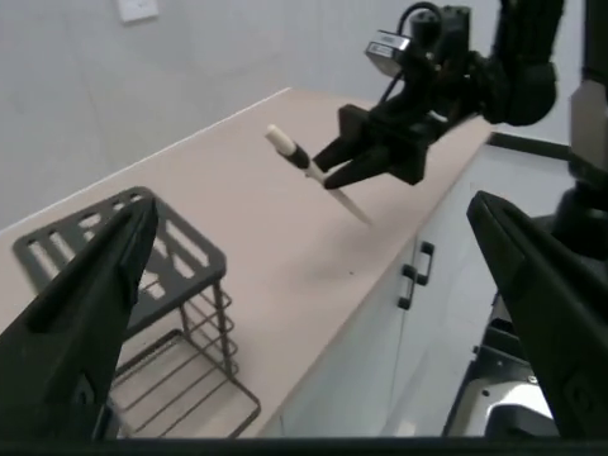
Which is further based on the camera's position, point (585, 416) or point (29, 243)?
point (29, 243)

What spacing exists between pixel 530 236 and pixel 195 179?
0.747m

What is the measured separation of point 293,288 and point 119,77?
1.754 feet

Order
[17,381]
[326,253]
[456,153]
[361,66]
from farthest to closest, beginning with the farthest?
[361,66]
[456,153]
[326,253]
[17,381]

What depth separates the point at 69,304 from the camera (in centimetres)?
8.4

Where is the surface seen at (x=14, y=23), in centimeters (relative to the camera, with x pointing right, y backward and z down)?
(-43.6, -59.7, -30.8)

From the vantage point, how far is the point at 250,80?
1061mm

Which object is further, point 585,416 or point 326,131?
point 326,131

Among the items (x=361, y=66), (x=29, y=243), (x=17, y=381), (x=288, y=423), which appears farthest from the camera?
(x=361, y=66)

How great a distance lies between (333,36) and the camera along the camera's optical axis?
52.31 inches

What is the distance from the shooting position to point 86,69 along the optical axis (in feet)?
2.311

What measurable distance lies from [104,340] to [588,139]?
1.816 feet

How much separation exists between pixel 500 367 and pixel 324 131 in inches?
26.21

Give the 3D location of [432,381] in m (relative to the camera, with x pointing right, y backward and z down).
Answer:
(0.379, -1.234, 0.459)

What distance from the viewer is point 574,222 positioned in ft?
1.773

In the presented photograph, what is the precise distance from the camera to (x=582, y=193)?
52.8cm

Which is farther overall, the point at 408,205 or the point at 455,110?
the point at 408,205

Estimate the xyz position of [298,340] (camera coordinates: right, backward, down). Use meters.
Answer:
(-0.009, -0.483, 0.132)

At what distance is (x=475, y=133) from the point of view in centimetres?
95.8

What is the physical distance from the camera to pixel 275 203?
0.723 m

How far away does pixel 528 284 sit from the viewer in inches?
3.90

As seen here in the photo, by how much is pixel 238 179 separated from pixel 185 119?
0.246 m

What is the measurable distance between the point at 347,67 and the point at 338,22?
0.168 metres
